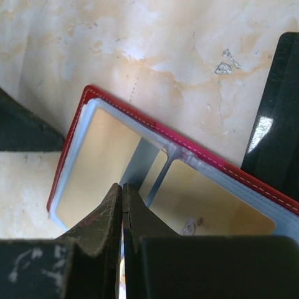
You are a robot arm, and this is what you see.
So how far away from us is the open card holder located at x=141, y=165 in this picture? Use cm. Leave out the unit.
15.5
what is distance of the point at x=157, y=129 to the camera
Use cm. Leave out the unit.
15.1
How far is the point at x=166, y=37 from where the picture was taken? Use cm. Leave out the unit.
14.6
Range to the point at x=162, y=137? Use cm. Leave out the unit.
14.8
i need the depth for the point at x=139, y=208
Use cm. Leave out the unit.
10.4
